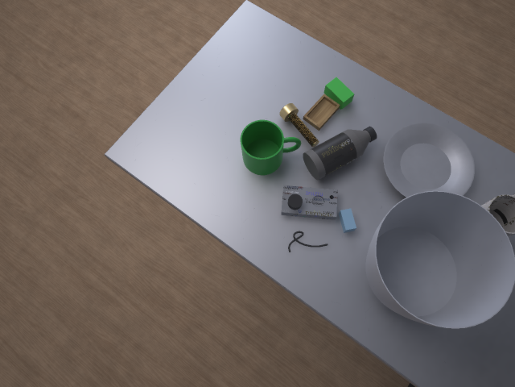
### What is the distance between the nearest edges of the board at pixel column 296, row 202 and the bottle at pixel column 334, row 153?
roughly 17 millimeters

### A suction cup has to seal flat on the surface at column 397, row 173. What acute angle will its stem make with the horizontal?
roughly 65 degrees

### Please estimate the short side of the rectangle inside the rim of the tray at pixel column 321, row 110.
roughly 35 millimeters

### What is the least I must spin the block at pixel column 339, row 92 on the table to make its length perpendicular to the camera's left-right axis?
roughly 35 degrees

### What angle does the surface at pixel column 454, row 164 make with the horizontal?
roughly 22 degrees

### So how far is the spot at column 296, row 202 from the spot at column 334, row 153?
roughly 122 millimeters

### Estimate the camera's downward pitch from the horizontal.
roughly 71 degrees

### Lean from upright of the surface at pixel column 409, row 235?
roughly 90 degrees

